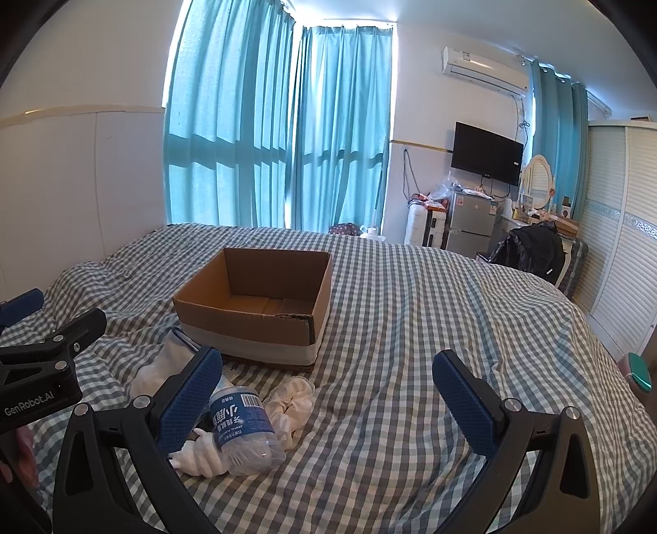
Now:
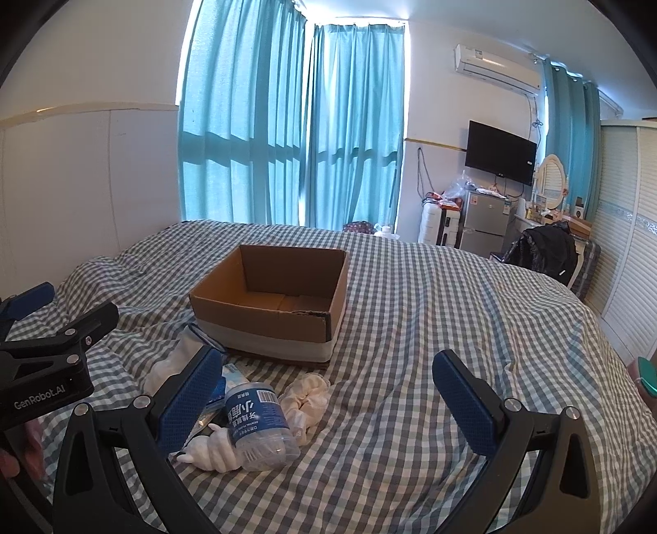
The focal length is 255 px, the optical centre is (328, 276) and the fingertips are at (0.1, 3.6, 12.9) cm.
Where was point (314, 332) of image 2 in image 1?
[298, 335]
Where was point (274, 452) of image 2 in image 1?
[259, 457]
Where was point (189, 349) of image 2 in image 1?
[173, 353]
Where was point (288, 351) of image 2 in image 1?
[272, 354]
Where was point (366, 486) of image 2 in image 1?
[354, 490]
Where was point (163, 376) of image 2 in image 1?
[149, 381]
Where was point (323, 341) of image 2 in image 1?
[307, 344]
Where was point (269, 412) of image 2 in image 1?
[253, 416]
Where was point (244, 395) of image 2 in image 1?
[228, 399]
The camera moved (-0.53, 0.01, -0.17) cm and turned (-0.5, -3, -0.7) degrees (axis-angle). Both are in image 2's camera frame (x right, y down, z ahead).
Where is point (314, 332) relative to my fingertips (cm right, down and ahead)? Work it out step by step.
In image 1: (298, 335)
Lens distortion: small
Without the rotation = (298, 335) rotated by (0.5, 3, 0.7) degrees = (311, 332)
Disparity in x = 311 - 314 = -3 px, too small to triangulate
Depth ≈ 32.2 cm
Right of the camera = (x - centre x) * depth / focal length = (314 - 328) * 32.2 / 255 = -1.8 cm
Down from the camera = (y - centre y) * depth / focal length = (332 - 276) * 32.2 / 255 = 7.1 cm
Offset = (right, down, depth) - fingertips = (-1.8, 7.1, 32.2) - (0.1, 3.6, 12.9) = (-1.9, 3.5, 19.3) cm
Would closing now pinch that exact spot? no
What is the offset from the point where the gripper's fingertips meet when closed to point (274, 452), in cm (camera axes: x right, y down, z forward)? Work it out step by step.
In image 1: (259, 457)
Lens distortion: too large to triangulate
Depth ≈ 19.2 cm
Right of the camera ≈ -5.1 cm
Down from the camera ≈ 16.5 cm
Offset = (right, down, depth) - fingertips = (-5.1, 16.5, 19.2) - (0.1, 3.6, 12.9) = (-5.2, 12.9, 6.3) cm
Would closing now pinch that exact spot? no
